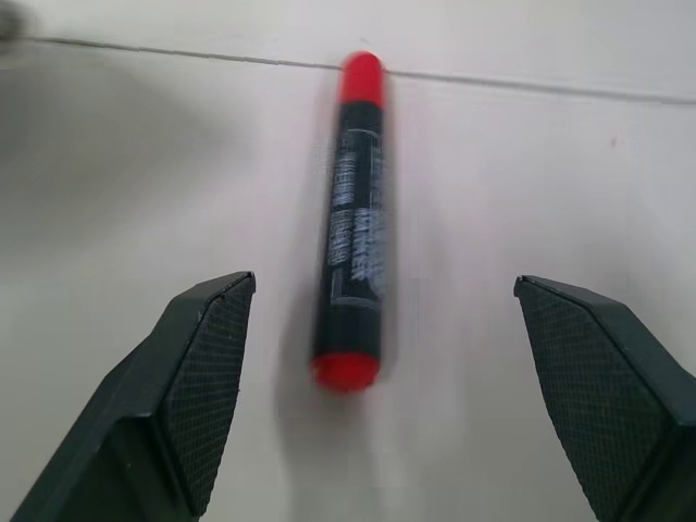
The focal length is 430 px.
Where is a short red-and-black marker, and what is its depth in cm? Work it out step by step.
Location: (355, 222)
Endpoints: (328, 220), (387, 224)
Span in pixels = sqrt((387 - 328)^2 + (224 - 220)^2) = 59 px
True span ≈ 1.9 cm
Depth = focal length * true span / span in pixels = 430 * 1.9 / 59 = 13.8 cm
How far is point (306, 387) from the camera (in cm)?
11.6
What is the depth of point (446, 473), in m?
0.105
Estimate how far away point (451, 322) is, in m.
0.126
